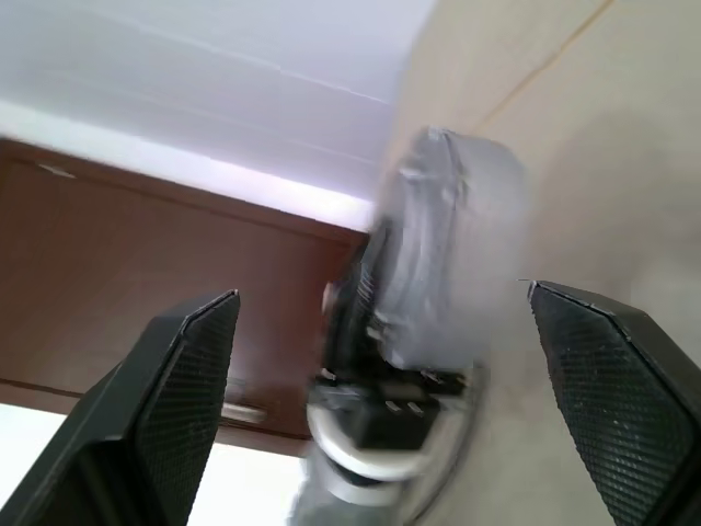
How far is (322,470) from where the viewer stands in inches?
7.92

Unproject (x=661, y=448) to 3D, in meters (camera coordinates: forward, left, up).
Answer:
(0.063, -0.047, -0.027)

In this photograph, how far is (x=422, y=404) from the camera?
6.54 inches

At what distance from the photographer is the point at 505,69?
352mm

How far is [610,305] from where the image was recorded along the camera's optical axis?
7.9 cm

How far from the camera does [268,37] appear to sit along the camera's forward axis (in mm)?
857

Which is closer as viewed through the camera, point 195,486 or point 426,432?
point 195,486

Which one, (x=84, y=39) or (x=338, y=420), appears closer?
(x=338, y=420)

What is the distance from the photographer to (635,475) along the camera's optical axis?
2.66 inches

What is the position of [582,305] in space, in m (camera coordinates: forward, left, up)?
(0.082, -0.046, -0.008)

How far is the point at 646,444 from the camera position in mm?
65

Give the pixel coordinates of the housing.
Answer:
[448,252]

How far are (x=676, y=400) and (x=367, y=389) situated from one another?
116 millimetres

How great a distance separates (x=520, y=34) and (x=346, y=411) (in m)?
0.320

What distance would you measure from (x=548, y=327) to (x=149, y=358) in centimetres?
8.1

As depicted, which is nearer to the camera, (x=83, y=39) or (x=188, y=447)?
(x=188, y=447)

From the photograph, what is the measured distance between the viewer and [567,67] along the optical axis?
26.3cm
